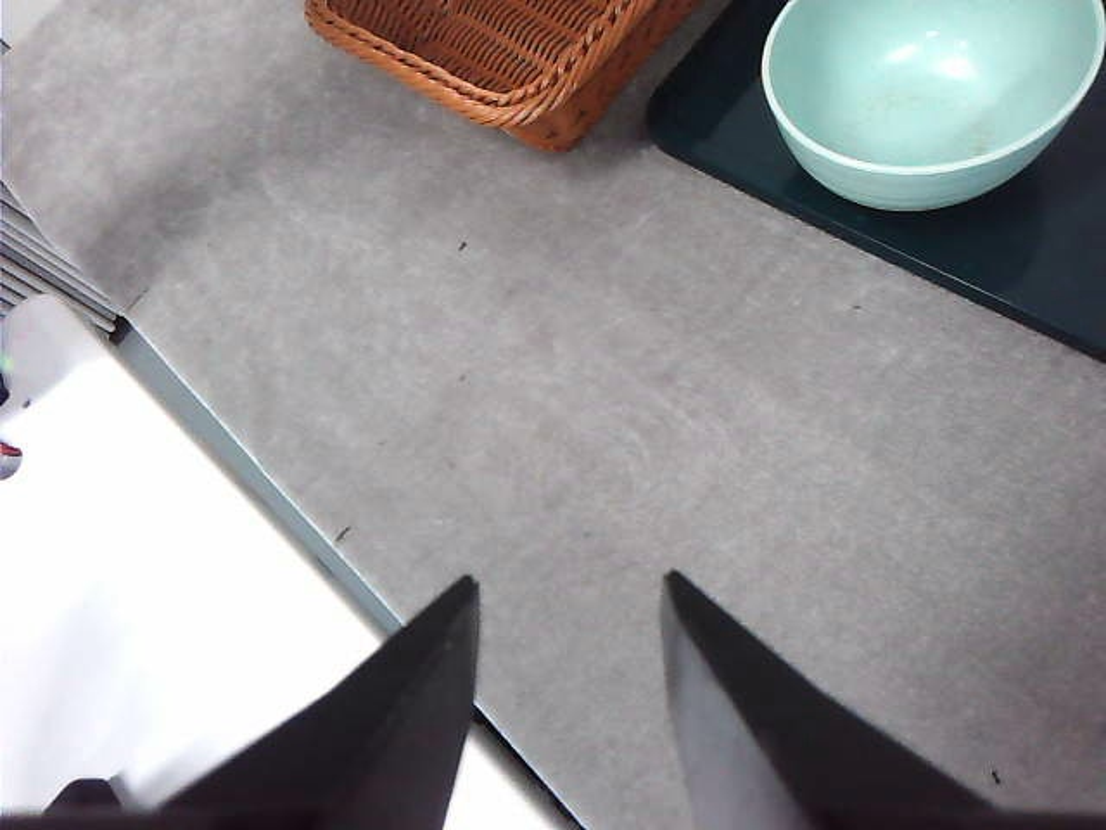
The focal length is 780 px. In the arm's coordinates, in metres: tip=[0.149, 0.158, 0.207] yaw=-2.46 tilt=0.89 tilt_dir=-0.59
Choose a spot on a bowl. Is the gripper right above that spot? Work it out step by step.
Bowl: pixel (934, 95)
Where the gripper would land: (744, 719)
Offset right in the image ≈ 0.109 m
Offset up in the image ≈ 0.250 m
Image right, in the arm's axes = (cos(yaw), sin(yaw)) = (cos(-2.46), sin(-2.46)) = (-0.777, -0.630)
Image up, in the arm's axes = (-sin(yaw), cos(yaw)) = (0.630, -0.777)
Move = offset right × image right + offset up × image up = 0.109 × (-0.777, -0.630) + 0.250 × (0.630, -0.777) = (0.073, -0.263) m
New position = tip + move = (0.149, 0.158) + (0.073, -0.263) = (0.222, -0.105) m
Distance to move = √(0.073² + (-0.263)²) = 0.273 m
Lined up (within 0.02 m)? 0.273 ≥ 0.02, so no
